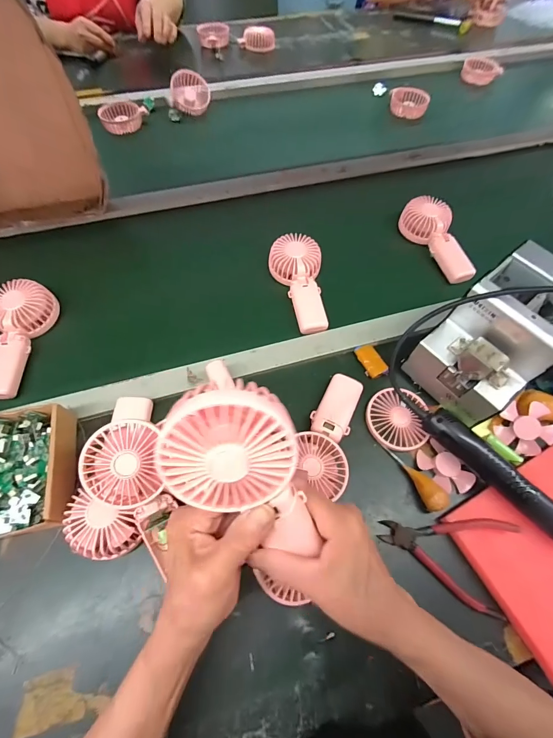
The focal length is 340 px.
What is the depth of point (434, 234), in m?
0.60
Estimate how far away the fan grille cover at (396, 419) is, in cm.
47.2
